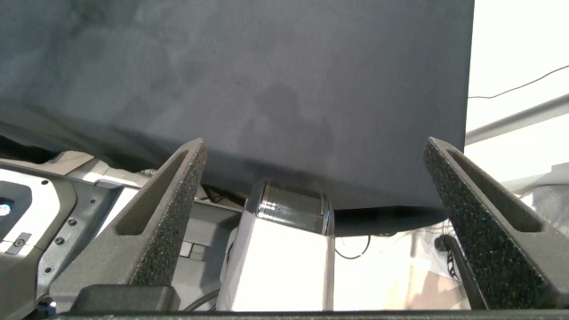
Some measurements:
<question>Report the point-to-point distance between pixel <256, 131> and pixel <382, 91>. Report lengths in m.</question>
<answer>Roughly 0.207 m.</answer>
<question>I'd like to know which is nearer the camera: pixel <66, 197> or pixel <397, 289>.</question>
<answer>Pixel <66, 197>.</answer>
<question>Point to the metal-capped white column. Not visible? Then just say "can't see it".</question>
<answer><280, 249></answer>
